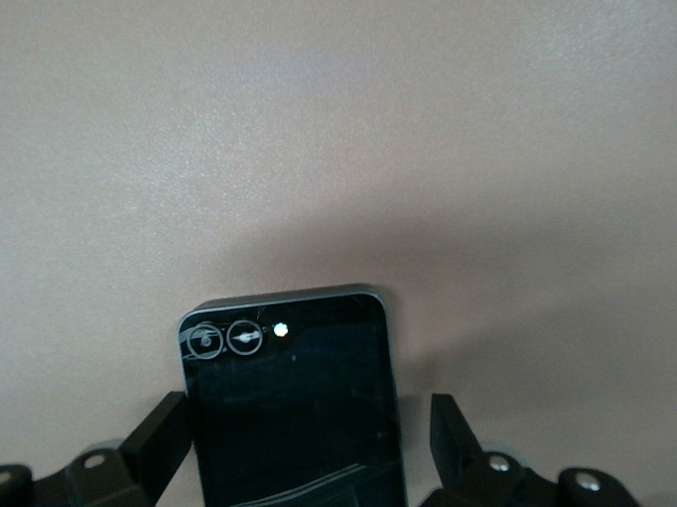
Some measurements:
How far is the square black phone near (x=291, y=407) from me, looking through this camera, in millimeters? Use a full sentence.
From the lens, the square black phone near (x=291, y=407) is about 139 millimeters away.
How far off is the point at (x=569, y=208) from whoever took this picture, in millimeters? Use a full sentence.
In camera coordinates, the point at (x=569, y=208) has a depth of 150 millimeters.
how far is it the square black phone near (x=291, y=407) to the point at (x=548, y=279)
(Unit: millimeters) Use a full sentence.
Measured in 3D, the distance from the square black phone near (x=291, y=407) to the point at (x=548, y=279) is 105 millimeters.
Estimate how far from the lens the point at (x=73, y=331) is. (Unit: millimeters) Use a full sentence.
In this image, the depth of the point at (x=73, y=331) is roughly 151 millimeters.
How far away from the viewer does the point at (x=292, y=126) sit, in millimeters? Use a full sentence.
The point at (x=292, y=126) has a depth from the camera of 145 millimeters.
